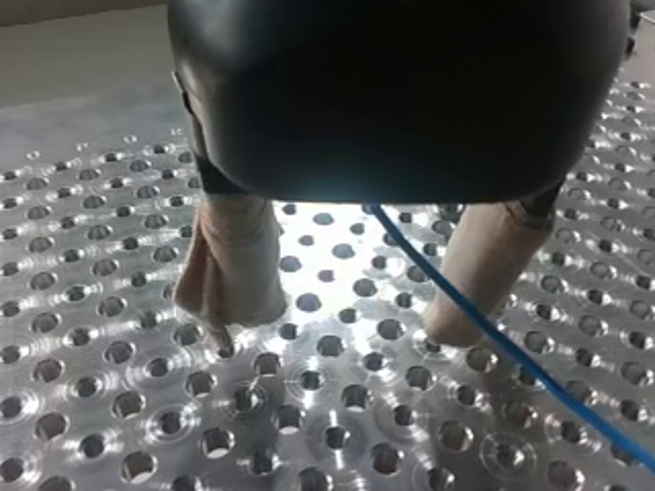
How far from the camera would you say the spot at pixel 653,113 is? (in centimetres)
30.1 centimetres
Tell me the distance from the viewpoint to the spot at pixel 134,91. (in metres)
0.313 metres
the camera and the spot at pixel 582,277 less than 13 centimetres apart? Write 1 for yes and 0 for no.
0
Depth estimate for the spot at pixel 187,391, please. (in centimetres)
17.5 centimetres
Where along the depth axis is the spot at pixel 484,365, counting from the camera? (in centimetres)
18.6 centimetres
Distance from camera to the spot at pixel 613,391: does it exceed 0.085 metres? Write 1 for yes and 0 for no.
1
